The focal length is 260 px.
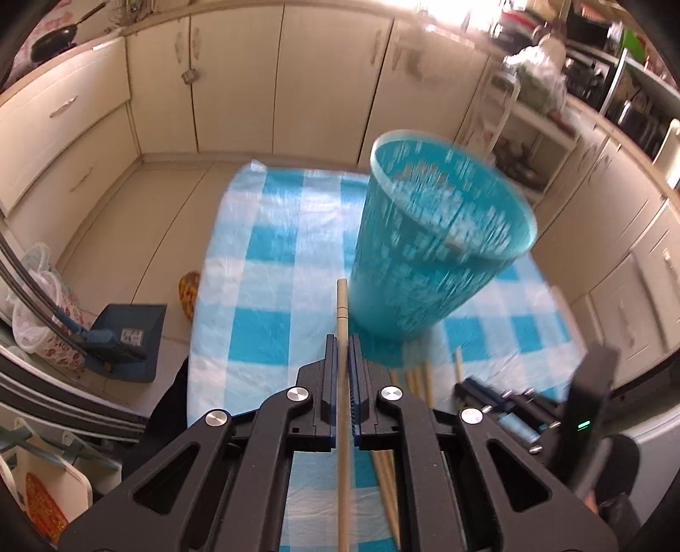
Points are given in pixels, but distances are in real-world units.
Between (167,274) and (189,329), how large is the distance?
21.8 cm

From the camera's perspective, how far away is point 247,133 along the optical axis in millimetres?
929

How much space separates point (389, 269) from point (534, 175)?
3.002 feet

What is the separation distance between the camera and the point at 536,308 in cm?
30.1

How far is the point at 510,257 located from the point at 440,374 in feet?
0.512

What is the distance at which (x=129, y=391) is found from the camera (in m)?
0.474

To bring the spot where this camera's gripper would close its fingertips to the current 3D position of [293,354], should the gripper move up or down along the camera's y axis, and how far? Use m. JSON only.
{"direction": "down", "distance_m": 0.036}

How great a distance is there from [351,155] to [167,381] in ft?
3.404

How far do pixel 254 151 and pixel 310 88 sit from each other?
1.239ft

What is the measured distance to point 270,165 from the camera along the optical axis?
3.503 ft

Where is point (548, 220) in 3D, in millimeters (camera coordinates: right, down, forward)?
(825, -219, 765)

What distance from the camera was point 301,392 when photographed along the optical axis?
0.079m

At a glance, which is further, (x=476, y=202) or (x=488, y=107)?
(x=488, y=107)

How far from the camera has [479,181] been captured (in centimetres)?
19.6

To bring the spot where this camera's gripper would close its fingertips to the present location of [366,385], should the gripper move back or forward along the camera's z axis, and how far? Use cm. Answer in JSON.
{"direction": "back", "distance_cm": 4.5}

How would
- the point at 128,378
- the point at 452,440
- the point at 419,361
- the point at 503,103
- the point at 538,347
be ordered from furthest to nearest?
the point at 503,103, the point at 128,378, the point at 538,347, the point at 419,361, the point at 452,440

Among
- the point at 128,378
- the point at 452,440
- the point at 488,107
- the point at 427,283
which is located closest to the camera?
the point at 452,440

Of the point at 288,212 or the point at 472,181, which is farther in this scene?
the point at 288,212

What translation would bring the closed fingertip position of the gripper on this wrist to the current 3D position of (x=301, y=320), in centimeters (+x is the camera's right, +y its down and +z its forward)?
(-3.5, 0.8, 11.5)

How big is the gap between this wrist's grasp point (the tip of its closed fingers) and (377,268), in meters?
0.068

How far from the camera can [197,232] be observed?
812mm

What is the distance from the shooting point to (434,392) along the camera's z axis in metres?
0.222

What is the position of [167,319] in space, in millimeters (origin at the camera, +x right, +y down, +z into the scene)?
(-485, 124, 620)

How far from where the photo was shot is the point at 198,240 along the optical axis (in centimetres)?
79.4

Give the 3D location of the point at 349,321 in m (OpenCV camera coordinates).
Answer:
(0.011, 0.045, 0.255)

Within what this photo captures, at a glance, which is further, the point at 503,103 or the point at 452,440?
the point at 503,103

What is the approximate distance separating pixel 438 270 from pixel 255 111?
102.5 cm
